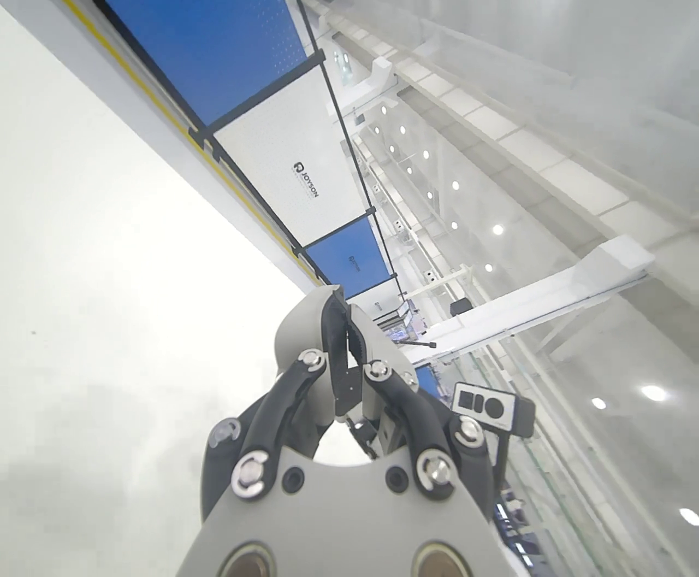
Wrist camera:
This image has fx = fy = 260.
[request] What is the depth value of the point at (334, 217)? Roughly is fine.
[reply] 2.7 m
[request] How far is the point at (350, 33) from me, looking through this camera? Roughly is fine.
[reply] 5.4 m
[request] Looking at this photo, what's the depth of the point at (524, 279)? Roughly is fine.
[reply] 3.8 m
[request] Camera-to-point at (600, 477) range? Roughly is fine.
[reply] 3.3 m
